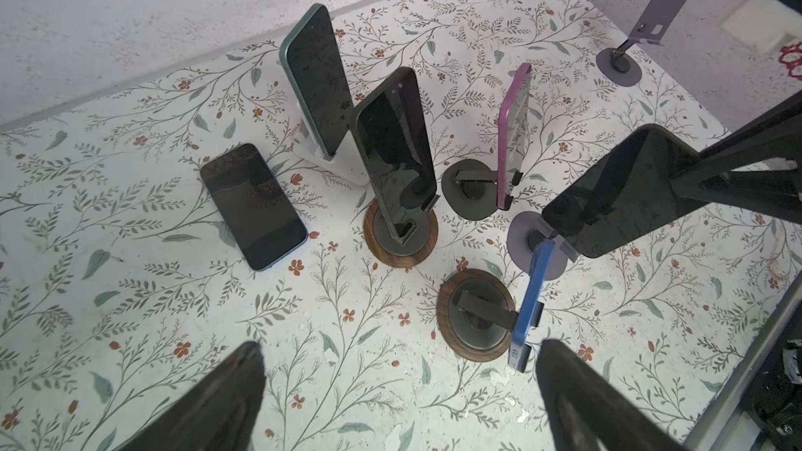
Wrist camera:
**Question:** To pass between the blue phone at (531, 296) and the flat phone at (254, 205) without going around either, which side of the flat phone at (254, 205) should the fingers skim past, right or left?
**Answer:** right

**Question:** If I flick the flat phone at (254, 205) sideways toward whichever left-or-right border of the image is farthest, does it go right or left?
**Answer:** right

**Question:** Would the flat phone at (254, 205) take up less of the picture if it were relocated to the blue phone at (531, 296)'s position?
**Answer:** no

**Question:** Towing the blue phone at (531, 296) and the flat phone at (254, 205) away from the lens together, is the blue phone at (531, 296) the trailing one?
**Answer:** yes

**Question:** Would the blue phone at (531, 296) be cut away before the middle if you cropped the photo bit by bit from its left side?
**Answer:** no

